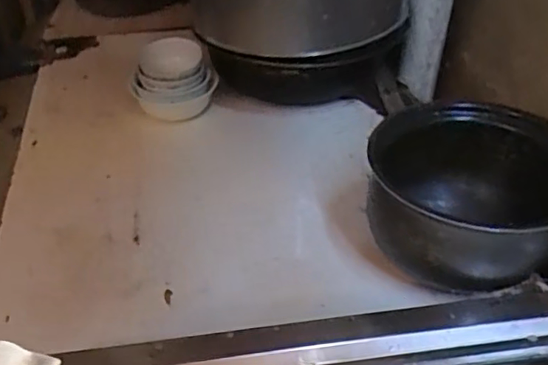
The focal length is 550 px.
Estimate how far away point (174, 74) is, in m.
0.916
